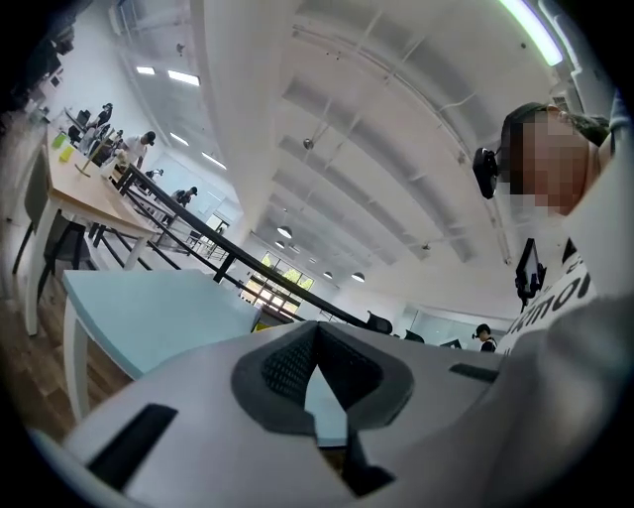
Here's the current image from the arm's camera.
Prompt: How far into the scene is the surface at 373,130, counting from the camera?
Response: 1.95m

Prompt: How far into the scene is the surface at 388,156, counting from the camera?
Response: 2.24m

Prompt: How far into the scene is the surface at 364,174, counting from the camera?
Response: 2.98m

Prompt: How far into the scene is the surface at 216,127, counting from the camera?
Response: 1.49m

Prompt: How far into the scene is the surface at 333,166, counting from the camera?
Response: 3.25m

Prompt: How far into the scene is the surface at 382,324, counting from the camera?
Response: 1.21m

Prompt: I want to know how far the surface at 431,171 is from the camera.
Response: 1.99m

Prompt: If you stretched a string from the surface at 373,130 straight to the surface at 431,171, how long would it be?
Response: 1.18m

